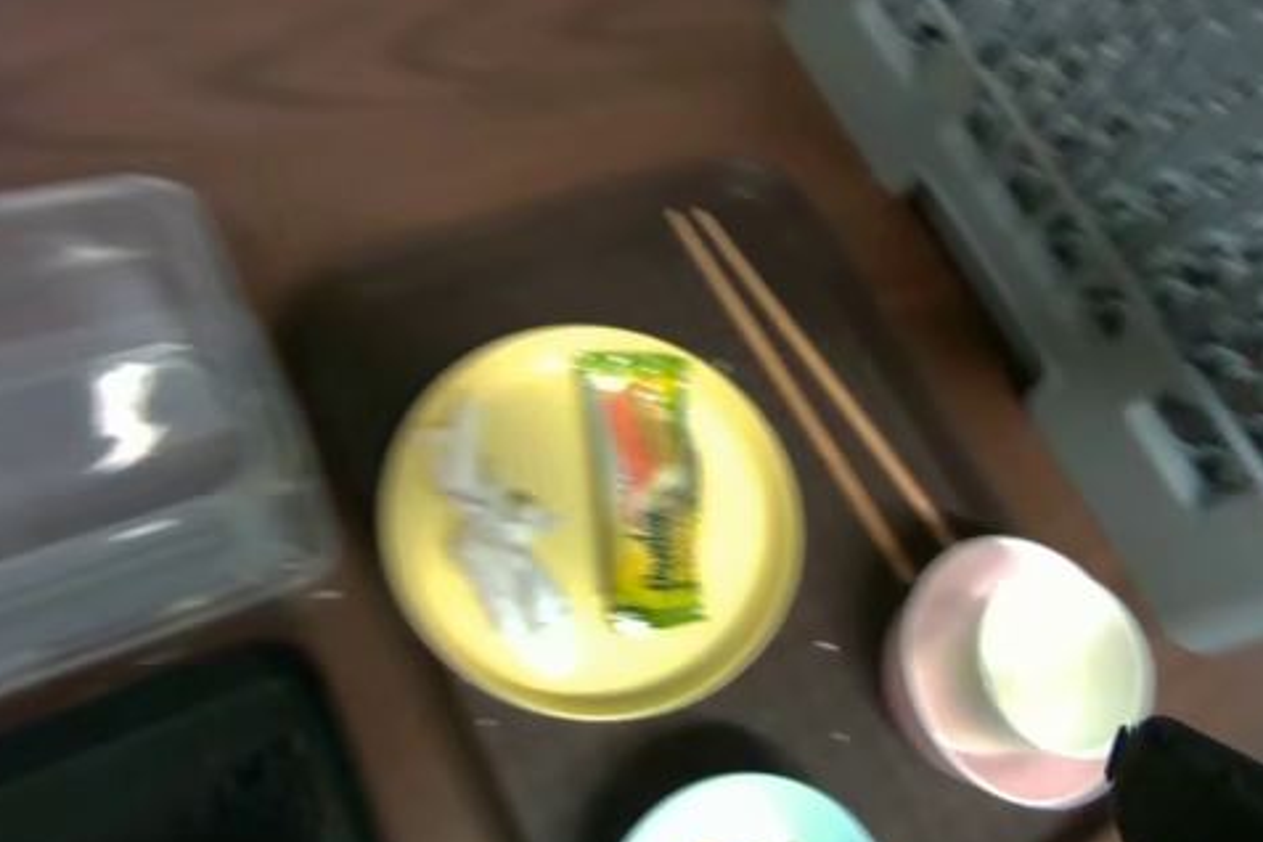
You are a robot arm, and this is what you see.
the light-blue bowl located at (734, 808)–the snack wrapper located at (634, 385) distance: 7.8 inches
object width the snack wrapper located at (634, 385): 1.9 inches
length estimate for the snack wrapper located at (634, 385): 5.3 inches
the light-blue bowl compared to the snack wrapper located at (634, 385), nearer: The light-blue bowl
